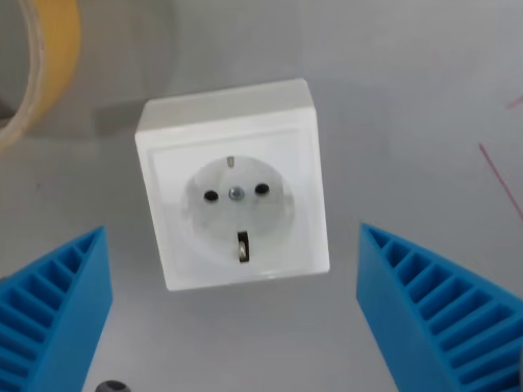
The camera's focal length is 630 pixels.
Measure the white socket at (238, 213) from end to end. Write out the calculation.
True span: about 7.4 cm
Edge pixels: (220, 90), (248, 280)
Span in pixels = sqrt((248 - 220)^2 + (280 - 90)^2) = 192 px
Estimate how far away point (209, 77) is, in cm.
24.8
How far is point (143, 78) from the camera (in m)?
0.249
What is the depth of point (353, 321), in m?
0.294
